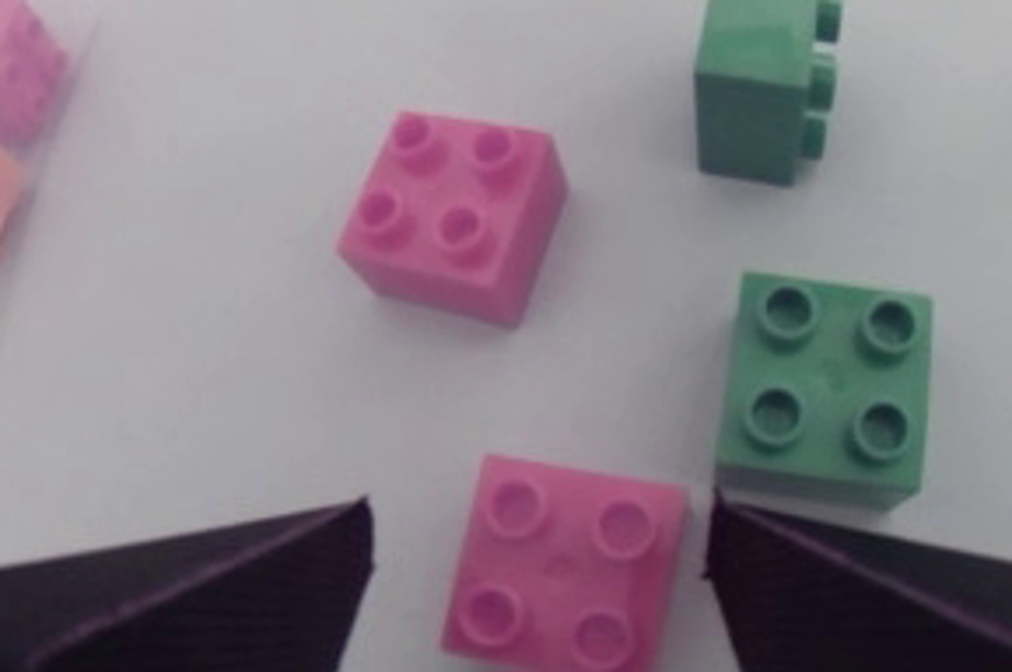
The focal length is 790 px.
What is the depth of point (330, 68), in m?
0.18
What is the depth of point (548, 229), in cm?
15.0
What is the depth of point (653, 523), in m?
0.11
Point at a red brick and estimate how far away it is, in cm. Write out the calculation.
Pixel: (572, 572)
Edge pixels: (460, 546), (668, 594)
Apparent size = sqrt((668 - 460)^2 + (594 - 546)^2) = 213 px
Real size: about 3.1 cm
Distance from the camera = focal length * real size / apparent size = 790 * 3.1 / 213 = 11.5 cm
